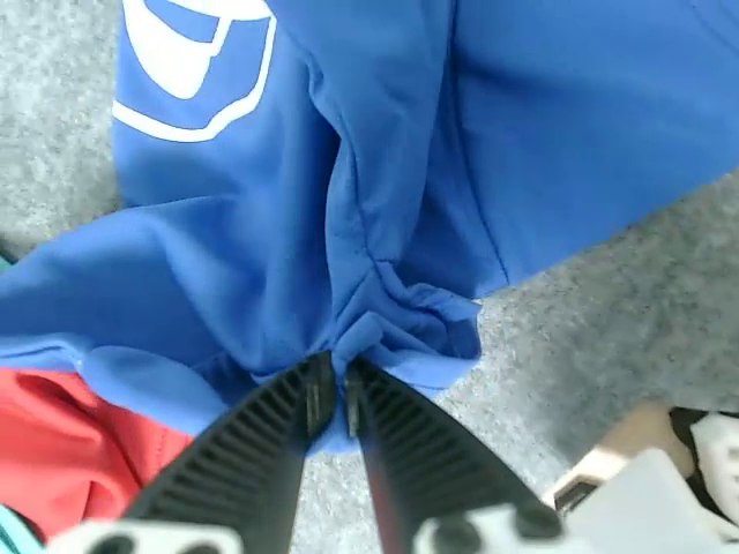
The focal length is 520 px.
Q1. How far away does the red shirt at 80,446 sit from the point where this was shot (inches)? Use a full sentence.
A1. The red shirt at 80,446 lies at roughly 6.7 in from the camera.

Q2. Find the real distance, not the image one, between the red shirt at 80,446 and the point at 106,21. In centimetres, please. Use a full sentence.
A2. The estimated distance from the point at 106,21 to the red shirt at 80,446 is 14.9 cm.

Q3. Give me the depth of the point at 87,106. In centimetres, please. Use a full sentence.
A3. Seen from the camera, the point at 87,106 lies at a depth of 20.0 cm.

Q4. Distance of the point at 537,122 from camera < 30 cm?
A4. Yes

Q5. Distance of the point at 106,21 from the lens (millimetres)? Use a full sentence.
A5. The camera sees the point at 106,21 at a depth of 190 mm.

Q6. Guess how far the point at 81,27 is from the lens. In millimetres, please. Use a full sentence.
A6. The distance from the camera to the point at 81,27 is 192 mm.

